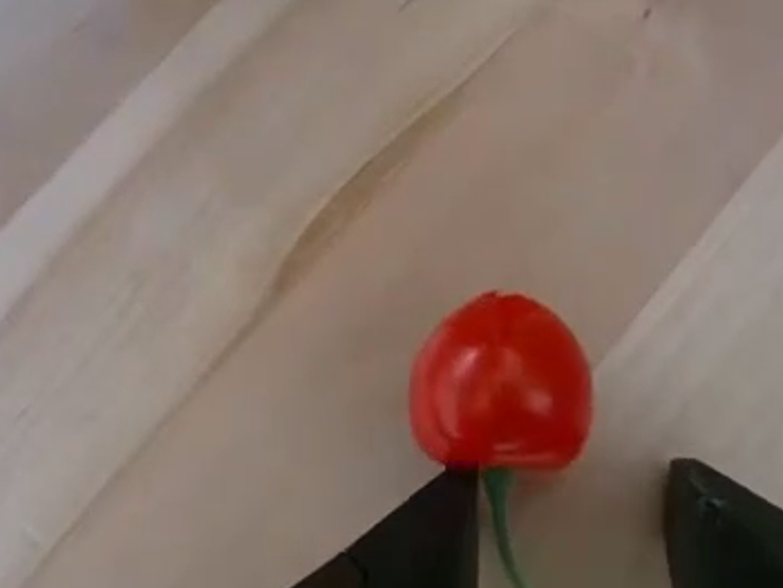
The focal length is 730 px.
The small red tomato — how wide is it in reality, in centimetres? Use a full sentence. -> The width across the small red tomato works out to 2.2 cm.
